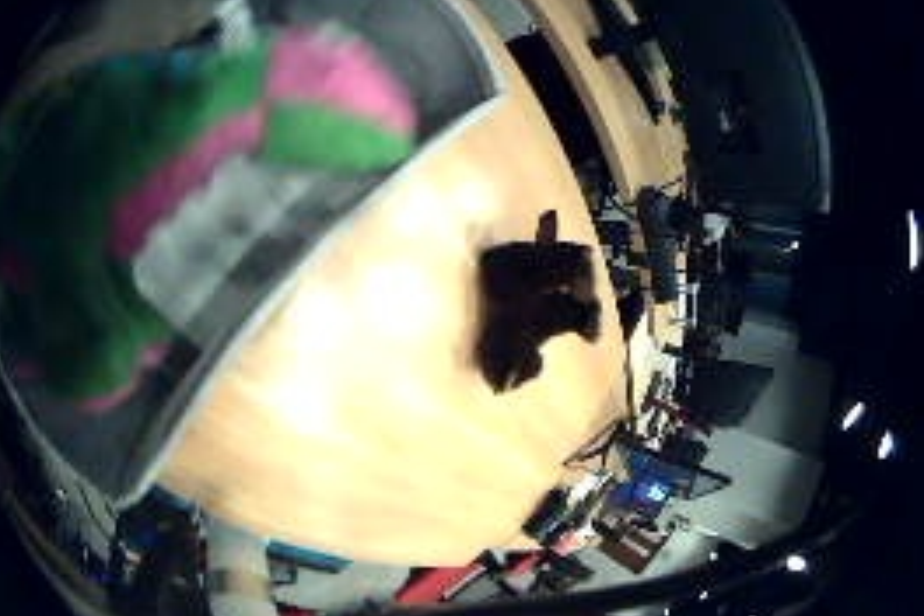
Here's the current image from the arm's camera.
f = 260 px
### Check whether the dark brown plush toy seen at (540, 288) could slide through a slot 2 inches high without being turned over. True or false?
false

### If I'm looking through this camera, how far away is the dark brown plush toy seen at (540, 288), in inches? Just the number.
11.0

